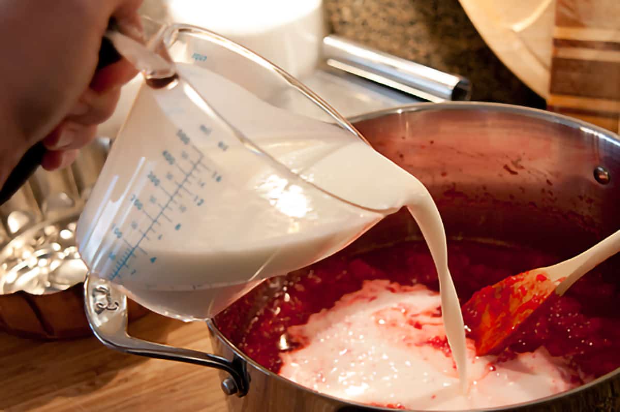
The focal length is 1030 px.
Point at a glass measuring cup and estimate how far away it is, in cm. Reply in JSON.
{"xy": [220, 181], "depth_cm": 50.2}
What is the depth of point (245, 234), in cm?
50.1
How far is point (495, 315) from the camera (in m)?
0.734
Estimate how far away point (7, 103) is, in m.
0.534
